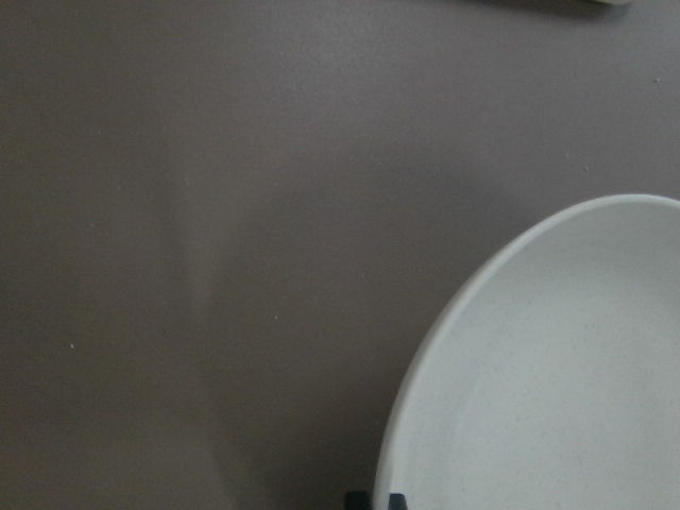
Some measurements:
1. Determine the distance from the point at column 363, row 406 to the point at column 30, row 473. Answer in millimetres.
about 134 mm
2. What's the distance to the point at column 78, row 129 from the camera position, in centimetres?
about 20.5 cm
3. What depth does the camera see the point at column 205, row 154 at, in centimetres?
about 22.0 cm
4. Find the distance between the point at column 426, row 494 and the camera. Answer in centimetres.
about 17.4 cm
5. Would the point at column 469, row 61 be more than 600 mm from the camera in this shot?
no
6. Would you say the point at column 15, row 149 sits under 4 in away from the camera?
no
